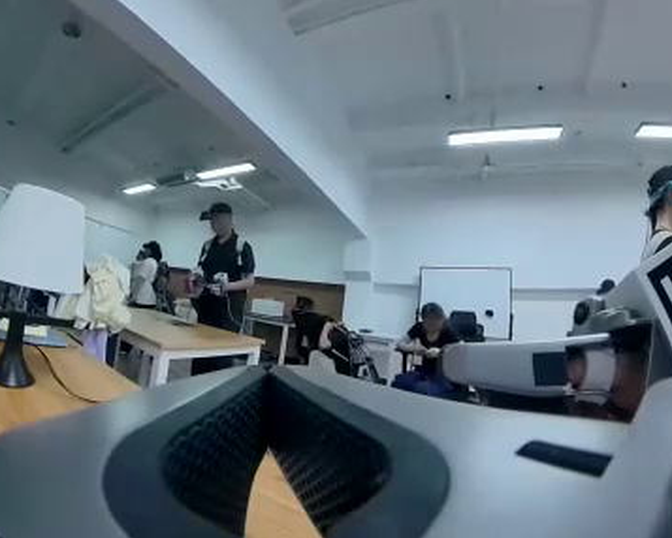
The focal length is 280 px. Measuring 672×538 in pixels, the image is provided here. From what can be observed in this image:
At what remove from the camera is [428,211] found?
13.669 ft

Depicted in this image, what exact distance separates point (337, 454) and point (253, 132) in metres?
2.04

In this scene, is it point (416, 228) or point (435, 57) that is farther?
point (416, 228)

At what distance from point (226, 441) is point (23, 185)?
541mm

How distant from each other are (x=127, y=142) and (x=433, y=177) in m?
5.07

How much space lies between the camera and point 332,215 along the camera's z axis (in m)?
3.42

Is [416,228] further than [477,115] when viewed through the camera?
Yes

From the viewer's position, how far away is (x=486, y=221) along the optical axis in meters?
3.96

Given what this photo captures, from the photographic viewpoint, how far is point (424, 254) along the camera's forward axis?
13.364ft

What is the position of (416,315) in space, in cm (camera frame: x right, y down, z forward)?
(109.9, 63.1, 393.1)

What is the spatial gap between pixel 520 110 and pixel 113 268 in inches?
164.69

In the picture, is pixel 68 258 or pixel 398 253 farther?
pixel 398 253

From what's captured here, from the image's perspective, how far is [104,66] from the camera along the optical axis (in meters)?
1.99

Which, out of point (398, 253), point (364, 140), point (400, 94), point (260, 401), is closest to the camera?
point (260, 401)

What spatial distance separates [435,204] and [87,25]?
4.85 meters

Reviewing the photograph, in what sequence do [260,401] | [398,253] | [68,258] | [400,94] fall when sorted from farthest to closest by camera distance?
[398,253]
[400,94]
[68,258]
[260,401]

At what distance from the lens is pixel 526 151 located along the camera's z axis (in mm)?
3511

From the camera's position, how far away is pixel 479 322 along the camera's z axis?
3.70 metres

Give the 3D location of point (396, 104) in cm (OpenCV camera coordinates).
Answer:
(80.0, -195.4, 312.5)

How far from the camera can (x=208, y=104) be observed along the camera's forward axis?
143.1cm

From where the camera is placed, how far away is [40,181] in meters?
3.17

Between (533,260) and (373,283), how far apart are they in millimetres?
2258

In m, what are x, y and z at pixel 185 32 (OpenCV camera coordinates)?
(-0.744, -1.241, 1.036)
